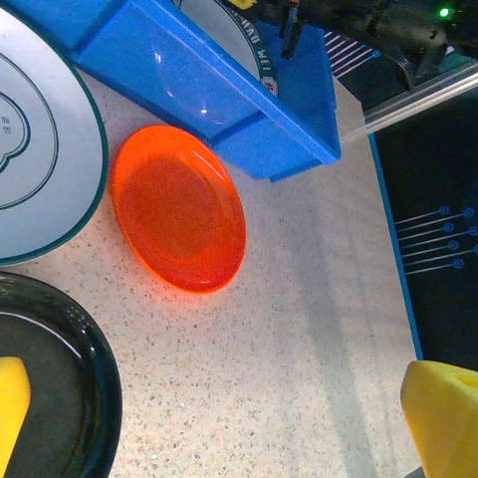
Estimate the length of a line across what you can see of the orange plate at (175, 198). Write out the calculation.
Physical size ≈ 14.6 cm
Edge pixels: (139, 130), (218, 288)
Apparent size = √((218 − 139)² + (288 − 130)²) = 177 px
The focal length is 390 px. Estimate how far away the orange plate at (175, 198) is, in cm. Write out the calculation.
Depth = focal length × physical size / apparent size = 390 × 14.6 / 177 = 32.2 cm
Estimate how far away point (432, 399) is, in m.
0.08
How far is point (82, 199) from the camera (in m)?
0.26
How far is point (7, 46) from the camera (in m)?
0.26
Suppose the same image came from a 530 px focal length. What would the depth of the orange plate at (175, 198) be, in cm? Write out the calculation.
Depth = focal length × physical size / apparent size = 530 × 14.6 / 177 = 43.7 cm
